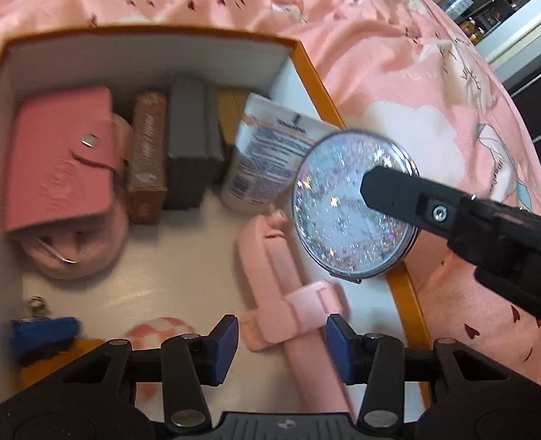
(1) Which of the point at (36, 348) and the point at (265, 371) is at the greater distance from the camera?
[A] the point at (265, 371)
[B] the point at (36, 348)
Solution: [A]
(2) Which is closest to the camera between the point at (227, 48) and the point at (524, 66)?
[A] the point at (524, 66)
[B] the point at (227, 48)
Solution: [B]
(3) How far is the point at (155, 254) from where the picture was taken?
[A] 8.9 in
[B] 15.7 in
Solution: [A]
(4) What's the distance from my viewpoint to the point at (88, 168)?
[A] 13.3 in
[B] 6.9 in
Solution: [B]
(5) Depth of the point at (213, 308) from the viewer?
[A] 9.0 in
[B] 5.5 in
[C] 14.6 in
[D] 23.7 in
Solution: [A]
